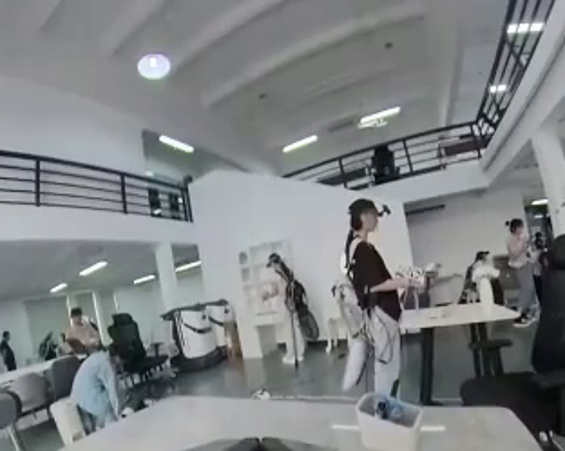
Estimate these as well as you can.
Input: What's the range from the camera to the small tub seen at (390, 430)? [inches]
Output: It's about 15.5 inches away.
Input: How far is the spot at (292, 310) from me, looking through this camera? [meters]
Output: Roughly 3.714 meters from the viewpoint.
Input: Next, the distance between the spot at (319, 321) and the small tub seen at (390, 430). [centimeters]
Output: Just about 401.8 centimeters.
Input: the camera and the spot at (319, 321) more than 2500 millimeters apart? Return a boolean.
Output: true
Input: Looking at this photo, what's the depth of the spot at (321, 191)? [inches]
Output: The spot at (321, 191) sits about 184.9 inches away.
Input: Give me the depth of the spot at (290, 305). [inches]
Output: Looks like 147.3 inches.
